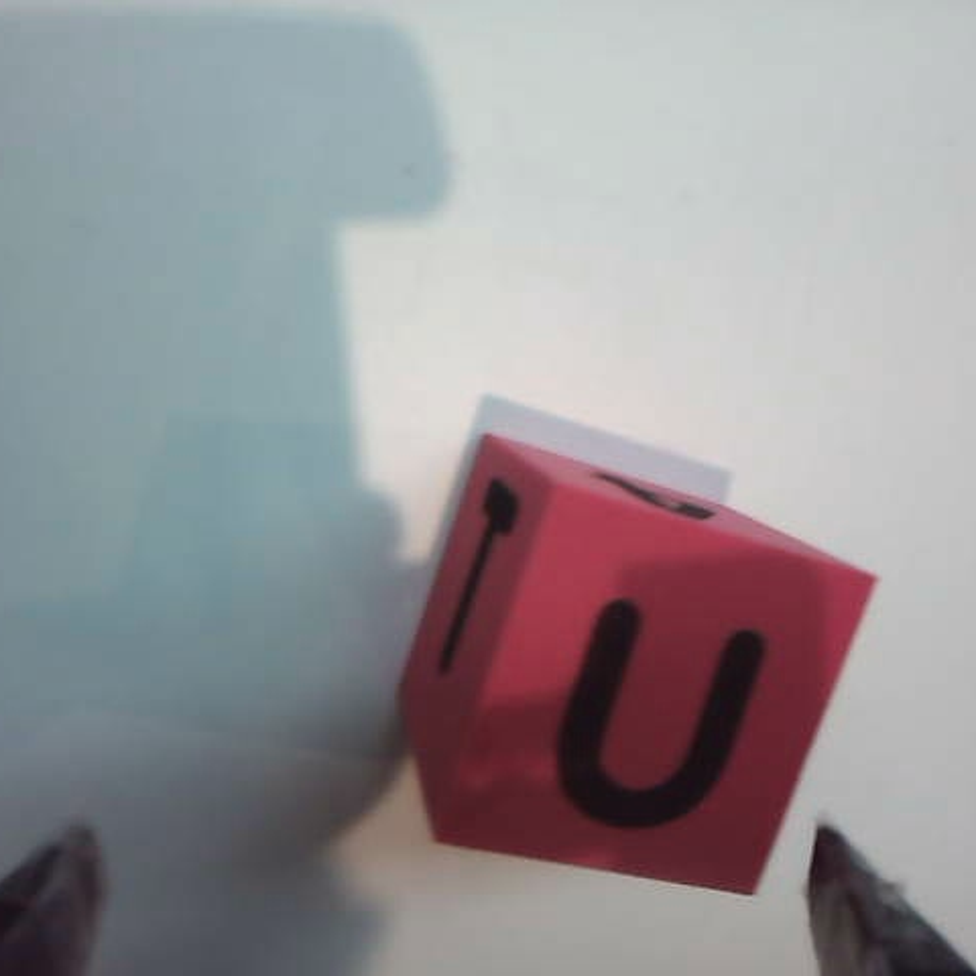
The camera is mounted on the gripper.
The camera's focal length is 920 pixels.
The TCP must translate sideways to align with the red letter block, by 2 cm right.
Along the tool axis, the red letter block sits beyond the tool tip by 3 cm.
